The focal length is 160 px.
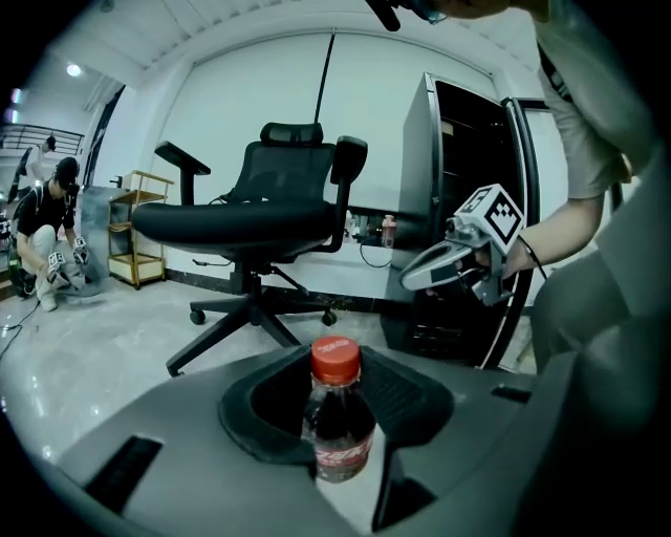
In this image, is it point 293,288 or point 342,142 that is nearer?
point 342,142

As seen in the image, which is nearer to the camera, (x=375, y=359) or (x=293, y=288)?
(x=375, y=359)

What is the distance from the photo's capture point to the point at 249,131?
2.928ft

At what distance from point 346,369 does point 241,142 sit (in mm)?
1495

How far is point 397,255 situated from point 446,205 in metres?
0.335

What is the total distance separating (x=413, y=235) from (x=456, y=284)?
1.093 feet

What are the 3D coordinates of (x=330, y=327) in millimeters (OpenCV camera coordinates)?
(-20, 287, 731)

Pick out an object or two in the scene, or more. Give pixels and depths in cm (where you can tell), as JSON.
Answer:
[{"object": "dark fridge", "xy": [415, 188], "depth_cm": 49.3}, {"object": "yellow shelf trolley", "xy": [132, 237]}, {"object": "crouching person", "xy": [47, 253]}]

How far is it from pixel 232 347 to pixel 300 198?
2.236 feet

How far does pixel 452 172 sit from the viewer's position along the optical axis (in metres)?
0.586

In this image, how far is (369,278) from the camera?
0.874m

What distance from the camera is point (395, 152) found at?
902 millimetres

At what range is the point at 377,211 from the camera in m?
0.979

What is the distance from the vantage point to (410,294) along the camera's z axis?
494 millimetres

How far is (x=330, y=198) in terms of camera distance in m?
0.975

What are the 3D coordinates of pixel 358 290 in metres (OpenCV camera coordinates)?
(0.132, 0.125, 0.890)

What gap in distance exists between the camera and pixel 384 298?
0.875 m

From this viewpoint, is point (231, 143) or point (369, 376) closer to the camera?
point (369, 376)
